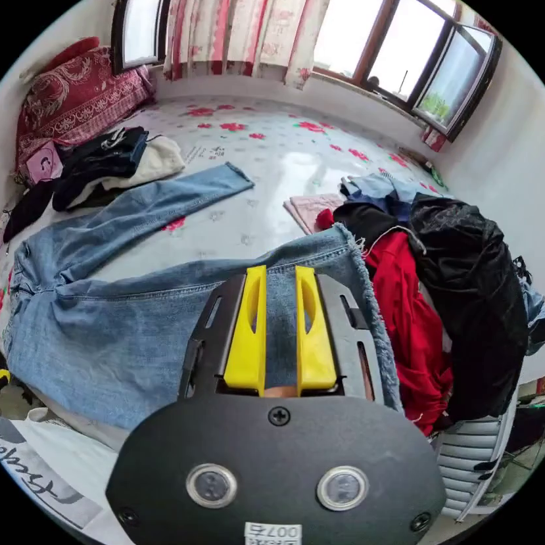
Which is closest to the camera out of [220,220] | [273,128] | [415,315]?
[415,315]

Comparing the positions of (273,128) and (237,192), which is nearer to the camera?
(237,192)

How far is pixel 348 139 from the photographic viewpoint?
1.121 m

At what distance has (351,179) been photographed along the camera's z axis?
2.340ft

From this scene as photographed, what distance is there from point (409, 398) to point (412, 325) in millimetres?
179

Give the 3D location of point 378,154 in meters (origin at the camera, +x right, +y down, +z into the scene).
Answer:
(0.814, -0.904, 1.109)

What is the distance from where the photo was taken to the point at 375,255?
0.460m

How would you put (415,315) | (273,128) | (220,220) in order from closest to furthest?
1. (415,315)
2. (220,220)
3. (273,128)

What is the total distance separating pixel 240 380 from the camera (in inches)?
2.35

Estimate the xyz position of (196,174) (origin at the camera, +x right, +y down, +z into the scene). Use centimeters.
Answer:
(-26.6, -34.2, 56.1)

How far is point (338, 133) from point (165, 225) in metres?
1.431

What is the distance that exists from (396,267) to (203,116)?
1.391 m

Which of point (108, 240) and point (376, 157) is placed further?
point (376, 157)

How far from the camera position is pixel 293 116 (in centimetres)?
115.6

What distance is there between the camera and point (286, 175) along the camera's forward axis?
2.206 ft

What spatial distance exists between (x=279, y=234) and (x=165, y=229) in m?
0.325

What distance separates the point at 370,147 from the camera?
1.147 m

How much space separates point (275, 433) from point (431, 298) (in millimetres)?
493

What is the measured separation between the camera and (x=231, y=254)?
458 mm

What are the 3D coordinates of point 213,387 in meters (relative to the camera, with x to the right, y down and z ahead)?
(-0.021, 0.041, 0.057)

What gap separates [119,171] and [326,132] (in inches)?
51.25

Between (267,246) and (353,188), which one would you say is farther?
(353,188)

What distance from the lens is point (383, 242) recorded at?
18.37 inches
